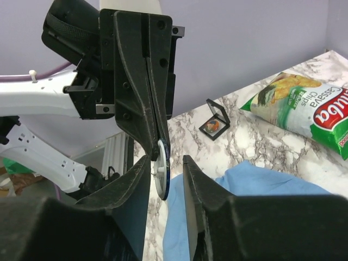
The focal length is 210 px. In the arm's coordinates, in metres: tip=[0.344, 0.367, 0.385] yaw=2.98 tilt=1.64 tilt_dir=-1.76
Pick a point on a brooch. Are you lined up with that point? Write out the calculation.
Brooch: pixel (162, 175)
Going straight down, the gripper lands at: (166, 159)
Gap right in the picture ≈ -0.003 m
Gap up in the picture ≈ -0.012 m
Picture right, in the arm's axes = (cos(yaw), sin(yaw)) = (cos(2.98), sin(2.98)) = (-0.987, 0.161)
Picture up, in the arm's axes = (-sin(yaw), cos(yaw)) = (-0.161, -0.987)
Move = gap right × picture right + gap up × picture up = -0.003 × (-0.987, 0.161) + (-0.012) × (-0.161, -0.987) = (0.005, 0.011) m
Target = tip + move = (0.344, 0.367) + (0.005, 0.011) = (0.349, 0.378) m
Length of the move = √(0.005² + 0.011²) = 0.012 m
Lined up (within 0.02 m)? 0.012 < 0.02, so yes
